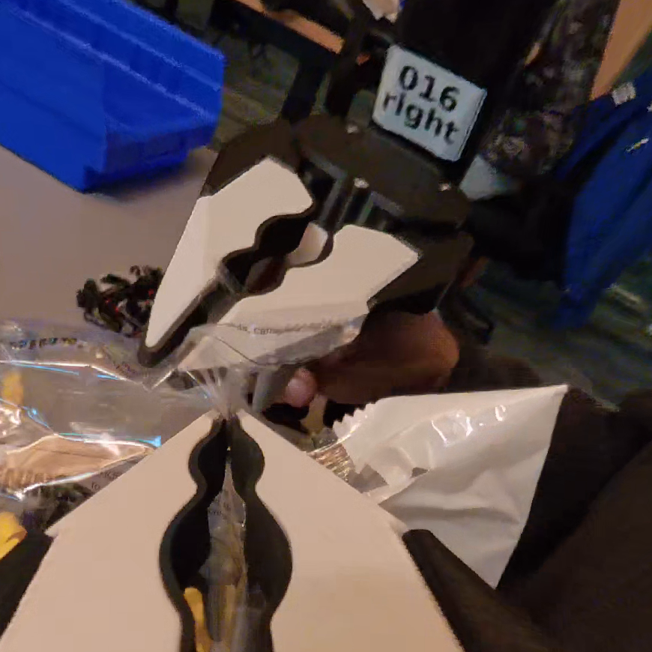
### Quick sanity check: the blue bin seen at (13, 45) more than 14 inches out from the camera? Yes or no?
Yes.

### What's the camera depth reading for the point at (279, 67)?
209.5 inches.

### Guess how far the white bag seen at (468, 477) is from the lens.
6.0 inches.

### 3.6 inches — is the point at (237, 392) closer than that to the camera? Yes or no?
No.

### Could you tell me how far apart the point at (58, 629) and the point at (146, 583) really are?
0.5 inches.

